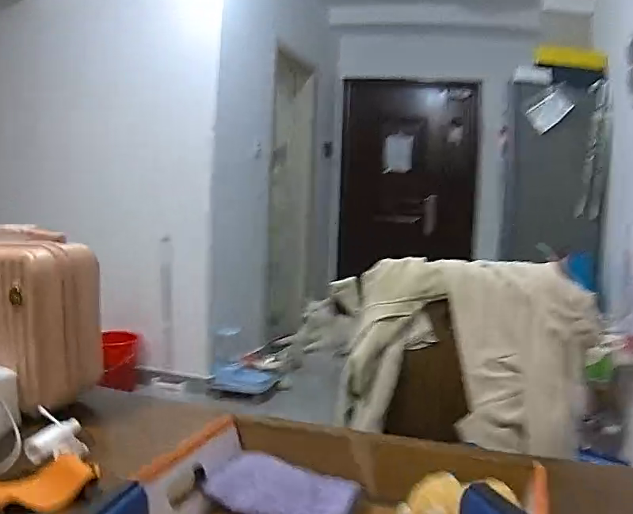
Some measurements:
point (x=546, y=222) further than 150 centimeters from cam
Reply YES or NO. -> YES
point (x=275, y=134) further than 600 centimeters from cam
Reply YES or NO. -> NO
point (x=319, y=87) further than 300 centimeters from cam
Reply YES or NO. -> YES
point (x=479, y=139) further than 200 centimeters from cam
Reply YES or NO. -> YES
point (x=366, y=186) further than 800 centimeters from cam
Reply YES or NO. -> NO
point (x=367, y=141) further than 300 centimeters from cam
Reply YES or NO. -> YES
